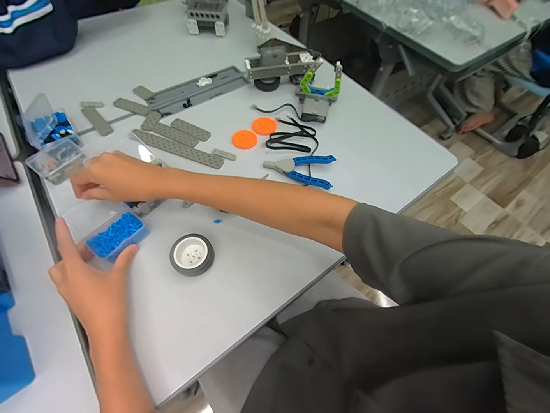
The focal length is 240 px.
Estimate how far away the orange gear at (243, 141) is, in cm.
50.1
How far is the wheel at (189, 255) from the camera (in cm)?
36.6
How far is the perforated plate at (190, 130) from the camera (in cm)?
50.6
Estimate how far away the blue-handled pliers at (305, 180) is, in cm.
46.1
